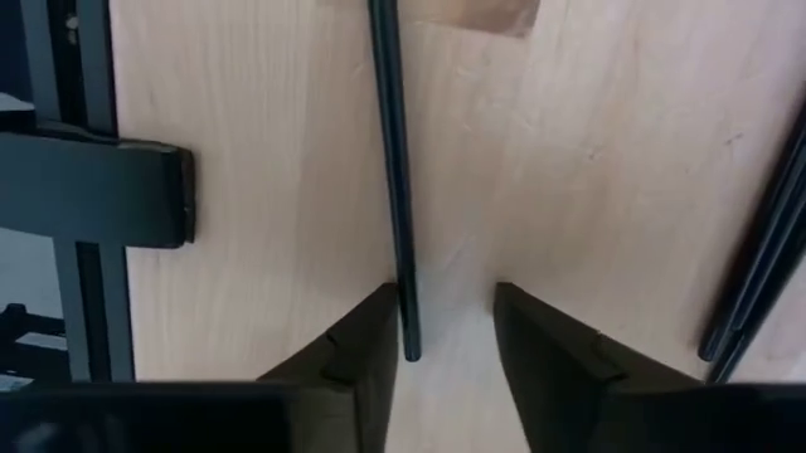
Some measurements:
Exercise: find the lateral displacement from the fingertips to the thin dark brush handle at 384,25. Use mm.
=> Left 14 millimeters
